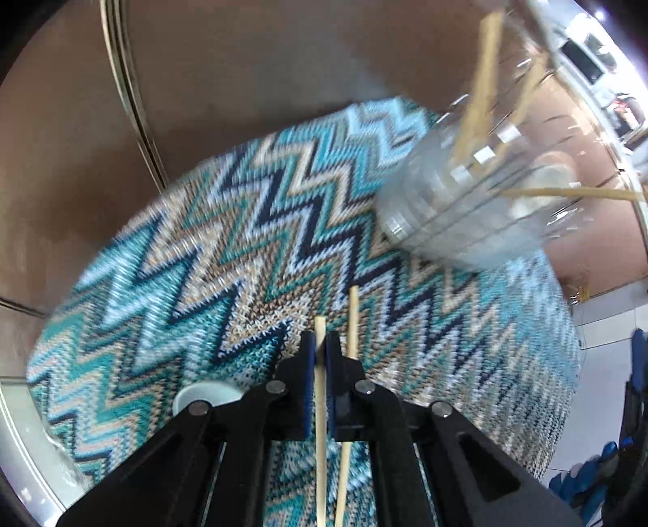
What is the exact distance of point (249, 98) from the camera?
0.17 m

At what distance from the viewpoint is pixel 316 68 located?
174mm

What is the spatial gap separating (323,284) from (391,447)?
0.418ft

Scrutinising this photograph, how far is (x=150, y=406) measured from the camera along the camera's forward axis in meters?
0.12

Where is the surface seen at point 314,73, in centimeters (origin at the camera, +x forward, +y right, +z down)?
(17.9, -0.6, -18.8)

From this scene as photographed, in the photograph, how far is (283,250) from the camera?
0.564 ft

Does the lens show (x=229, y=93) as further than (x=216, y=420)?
Yes

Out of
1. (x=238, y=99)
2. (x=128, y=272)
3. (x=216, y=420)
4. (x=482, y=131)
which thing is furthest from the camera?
(x=238, y=99)

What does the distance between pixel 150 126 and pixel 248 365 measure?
0.19 meters

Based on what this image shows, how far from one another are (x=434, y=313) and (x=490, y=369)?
96 millimetres

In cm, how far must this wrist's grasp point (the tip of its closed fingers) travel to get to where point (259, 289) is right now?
5.4

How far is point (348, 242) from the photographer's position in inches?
7.40

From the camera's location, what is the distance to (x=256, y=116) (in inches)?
7.80

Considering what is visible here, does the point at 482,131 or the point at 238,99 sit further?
the point at 238,99

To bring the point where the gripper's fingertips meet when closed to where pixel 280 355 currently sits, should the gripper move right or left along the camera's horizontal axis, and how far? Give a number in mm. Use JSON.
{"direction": "left", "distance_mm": 25}

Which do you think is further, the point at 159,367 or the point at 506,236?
the point at 506,236

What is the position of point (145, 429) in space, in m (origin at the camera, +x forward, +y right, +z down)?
(0.109, -0.116, 0.104)

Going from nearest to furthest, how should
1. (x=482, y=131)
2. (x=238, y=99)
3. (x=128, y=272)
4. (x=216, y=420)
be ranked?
(x=216, y=420) < (x=482, y=131) < (x=128, y=272) < (x=238, y=99)

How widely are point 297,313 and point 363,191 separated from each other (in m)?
0.12

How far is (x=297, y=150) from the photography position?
20.1 centimetres

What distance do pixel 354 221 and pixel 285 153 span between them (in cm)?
8.6

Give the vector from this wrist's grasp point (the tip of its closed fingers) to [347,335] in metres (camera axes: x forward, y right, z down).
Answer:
(0.036, 0.019, 0.008)

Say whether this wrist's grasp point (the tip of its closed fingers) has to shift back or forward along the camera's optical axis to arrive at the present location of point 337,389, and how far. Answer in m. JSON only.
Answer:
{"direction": "back", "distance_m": 0.049}

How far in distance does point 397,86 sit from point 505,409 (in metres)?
0.42

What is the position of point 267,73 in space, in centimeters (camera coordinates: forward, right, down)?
(15.4, -4.4, -16.6)

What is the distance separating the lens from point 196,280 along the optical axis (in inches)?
5.87

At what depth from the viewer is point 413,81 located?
0.26 metres
